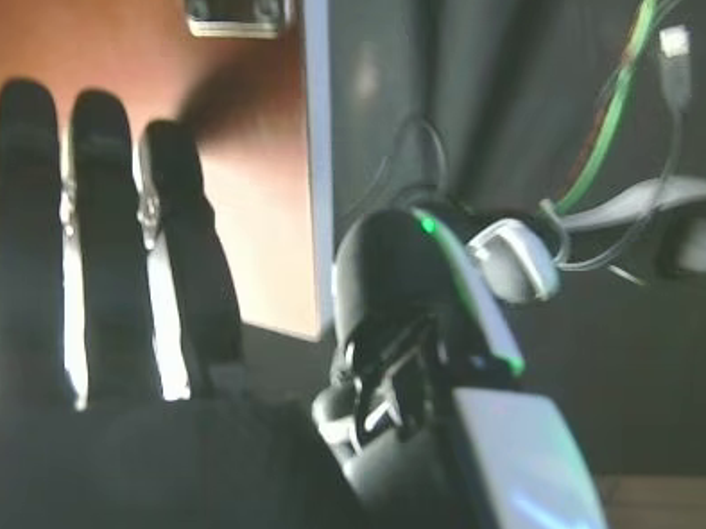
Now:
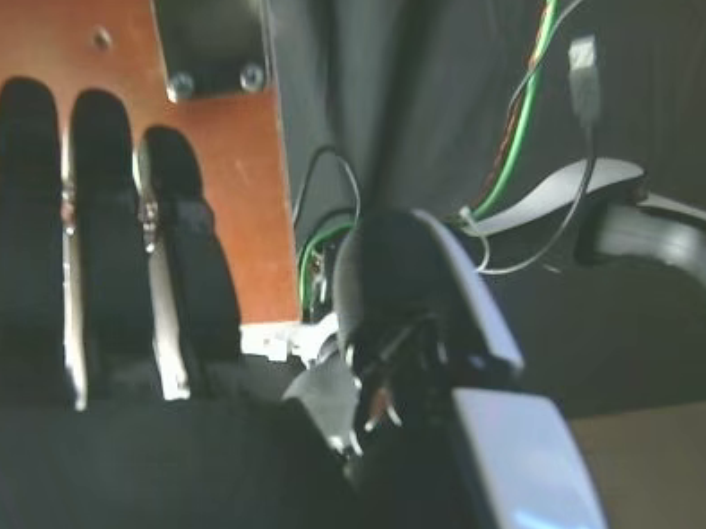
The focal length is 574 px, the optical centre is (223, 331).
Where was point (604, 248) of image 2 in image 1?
[687, 262]
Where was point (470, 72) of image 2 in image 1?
[564, 101]
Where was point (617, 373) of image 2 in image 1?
[691, 435]
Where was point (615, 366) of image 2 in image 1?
[690, 426]
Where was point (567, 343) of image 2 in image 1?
[640, 393]
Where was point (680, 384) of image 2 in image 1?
out of view
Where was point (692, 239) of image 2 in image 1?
out of view
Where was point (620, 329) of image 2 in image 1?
[699, 385]
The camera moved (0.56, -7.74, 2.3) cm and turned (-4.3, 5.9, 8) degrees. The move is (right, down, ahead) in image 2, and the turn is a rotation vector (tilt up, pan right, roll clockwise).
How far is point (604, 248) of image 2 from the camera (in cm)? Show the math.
In image 1: (687, 262)
Lens distortion: too large to triangulate
Depth ~ 49.0 cm
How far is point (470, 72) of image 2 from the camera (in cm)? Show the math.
In image 1: (564, 101)
Lens distortion: too large to triangulate
Depth ~ 69.3 cm
